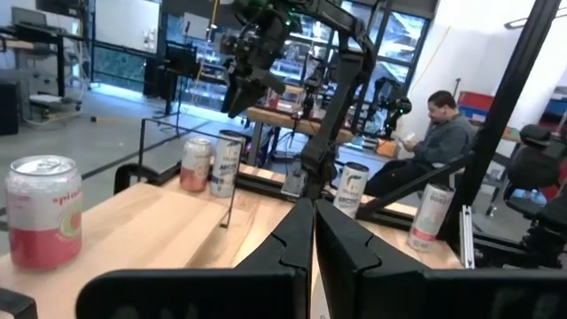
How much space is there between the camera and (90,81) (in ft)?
15.822

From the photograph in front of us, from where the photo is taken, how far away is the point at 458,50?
12.604 ft

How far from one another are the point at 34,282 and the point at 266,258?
0.390 m

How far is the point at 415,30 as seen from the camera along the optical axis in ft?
13.320

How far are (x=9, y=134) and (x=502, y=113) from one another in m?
3.824

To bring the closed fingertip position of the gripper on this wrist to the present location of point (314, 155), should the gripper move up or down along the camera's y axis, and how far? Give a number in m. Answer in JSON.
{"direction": "up", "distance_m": 0.036}

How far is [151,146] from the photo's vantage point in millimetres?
3324

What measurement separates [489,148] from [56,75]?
4.760 meters

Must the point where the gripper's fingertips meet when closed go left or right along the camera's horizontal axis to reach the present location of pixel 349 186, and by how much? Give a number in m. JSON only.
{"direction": "right", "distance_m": 0.130}

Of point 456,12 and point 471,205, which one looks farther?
point 456,12

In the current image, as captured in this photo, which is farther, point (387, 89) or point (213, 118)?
point (213, 118)

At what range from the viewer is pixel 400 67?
13.857 feet

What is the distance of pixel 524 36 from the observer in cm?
60.6

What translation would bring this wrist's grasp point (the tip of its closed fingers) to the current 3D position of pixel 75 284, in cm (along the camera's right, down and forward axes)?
(-25.0, 12.1, 21.4)

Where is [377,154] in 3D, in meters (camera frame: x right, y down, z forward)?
(1.120, -0.095, 3.507)

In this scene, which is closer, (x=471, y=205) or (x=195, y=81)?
(x=471, y=205)

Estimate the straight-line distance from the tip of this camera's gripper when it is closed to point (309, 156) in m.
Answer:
0.611

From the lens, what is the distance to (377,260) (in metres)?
0.062

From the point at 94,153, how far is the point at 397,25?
13.739ft

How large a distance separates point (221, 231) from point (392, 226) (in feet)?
1.461

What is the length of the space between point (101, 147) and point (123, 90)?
2277 millimetres

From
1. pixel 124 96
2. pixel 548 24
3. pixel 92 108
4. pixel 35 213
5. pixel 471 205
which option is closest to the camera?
pixel 35 213

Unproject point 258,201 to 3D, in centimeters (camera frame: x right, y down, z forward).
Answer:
(-7.0, 9.9, 72.6)

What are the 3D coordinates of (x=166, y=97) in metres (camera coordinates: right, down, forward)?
(-1.904, -1.045, 4.567)

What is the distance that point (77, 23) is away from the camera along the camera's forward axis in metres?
3.588

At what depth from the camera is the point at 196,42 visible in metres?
4.357

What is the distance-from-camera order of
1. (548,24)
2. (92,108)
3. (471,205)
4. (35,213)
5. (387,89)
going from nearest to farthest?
(35,213) < (548,24) < (471,205) < (387,89) < (92,108)
